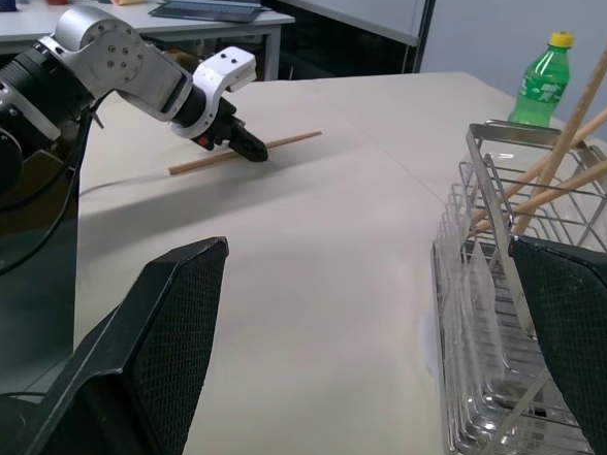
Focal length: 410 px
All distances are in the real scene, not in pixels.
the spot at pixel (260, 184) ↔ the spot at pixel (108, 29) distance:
221 mm
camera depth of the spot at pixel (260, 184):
487 mm
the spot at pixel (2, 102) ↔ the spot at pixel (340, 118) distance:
464 mm
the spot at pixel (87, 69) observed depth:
324 mm
